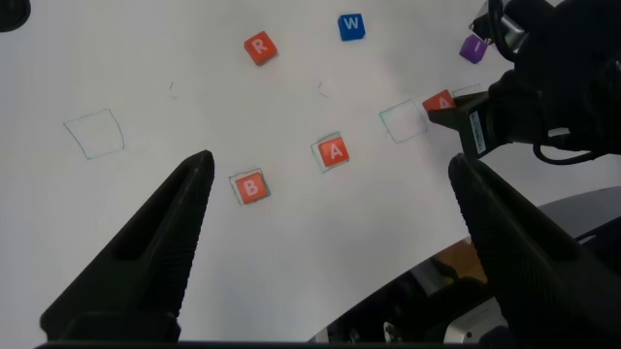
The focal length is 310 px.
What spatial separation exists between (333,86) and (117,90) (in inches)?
10.33

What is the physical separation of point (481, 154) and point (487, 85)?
0.790 ft

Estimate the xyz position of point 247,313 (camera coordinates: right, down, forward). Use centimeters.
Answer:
(-6.7, 16.6, 36.9)

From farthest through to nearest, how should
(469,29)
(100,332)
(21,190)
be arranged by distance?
1. (469,29)
2. (21,190)
3. (100,332)

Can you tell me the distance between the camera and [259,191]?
1.213 ft

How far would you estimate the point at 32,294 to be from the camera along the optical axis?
0.327 m

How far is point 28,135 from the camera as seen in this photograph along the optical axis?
0.339 m

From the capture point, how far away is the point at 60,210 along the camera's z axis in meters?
0.339

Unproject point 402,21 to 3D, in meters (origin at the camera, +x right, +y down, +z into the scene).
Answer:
(0.141, -0.219, 0.450)

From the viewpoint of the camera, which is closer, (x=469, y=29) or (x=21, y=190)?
(x=21, y=190)

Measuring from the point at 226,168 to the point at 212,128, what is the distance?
2.02 inches

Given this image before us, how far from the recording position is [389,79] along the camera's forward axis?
0.436m

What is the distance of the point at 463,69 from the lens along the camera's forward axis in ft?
1.525

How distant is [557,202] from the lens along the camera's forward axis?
1.600ft

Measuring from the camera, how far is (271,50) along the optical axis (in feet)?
1.273

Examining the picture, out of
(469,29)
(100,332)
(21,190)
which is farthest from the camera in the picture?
(469,29)

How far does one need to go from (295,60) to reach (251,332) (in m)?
0.341

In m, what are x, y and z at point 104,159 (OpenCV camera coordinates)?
(-0.227, -0.016, 0.352)

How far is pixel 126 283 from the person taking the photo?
0.077 meters

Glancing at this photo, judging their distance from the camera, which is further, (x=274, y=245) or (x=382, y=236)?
(x=382, y=236)

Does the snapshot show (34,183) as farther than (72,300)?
Yes

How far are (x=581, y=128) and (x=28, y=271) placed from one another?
522 mm

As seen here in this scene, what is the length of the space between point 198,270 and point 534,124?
366mm
